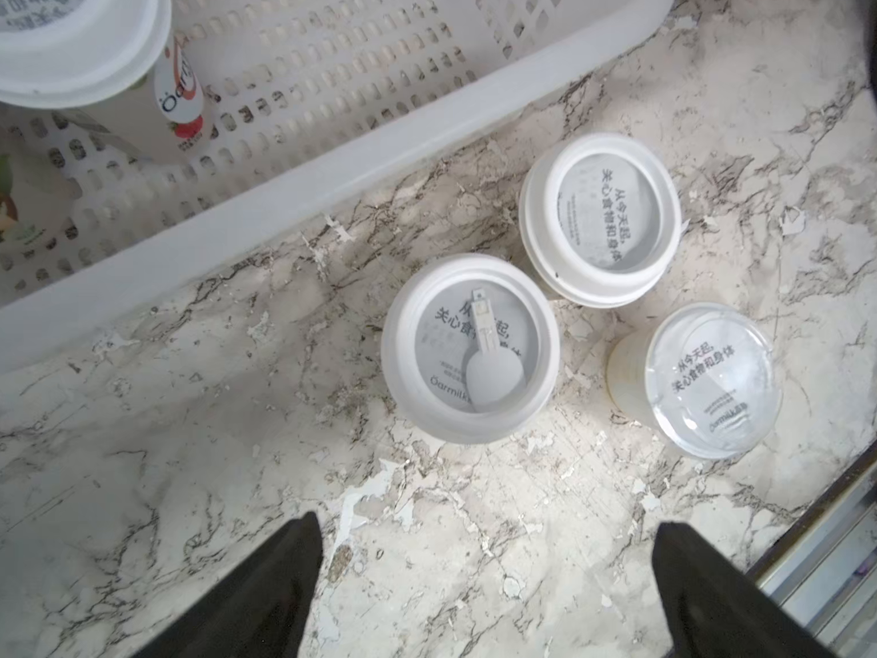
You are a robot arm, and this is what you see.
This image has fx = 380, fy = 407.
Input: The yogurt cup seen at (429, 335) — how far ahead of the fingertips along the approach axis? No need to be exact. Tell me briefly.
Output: 64 millimetres along the approach axis.
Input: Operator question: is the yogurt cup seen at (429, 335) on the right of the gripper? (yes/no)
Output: No
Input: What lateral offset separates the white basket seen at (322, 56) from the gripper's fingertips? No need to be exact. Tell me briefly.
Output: Something like 92 millimetres to the left.
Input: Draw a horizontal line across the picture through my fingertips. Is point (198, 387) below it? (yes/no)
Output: No.
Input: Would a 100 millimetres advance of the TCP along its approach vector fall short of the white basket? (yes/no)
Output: Yes
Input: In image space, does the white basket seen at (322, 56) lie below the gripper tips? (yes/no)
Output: No.
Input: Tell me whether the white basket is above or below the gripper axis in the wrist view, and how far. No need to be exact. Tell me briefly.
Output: 115 millimetres up.
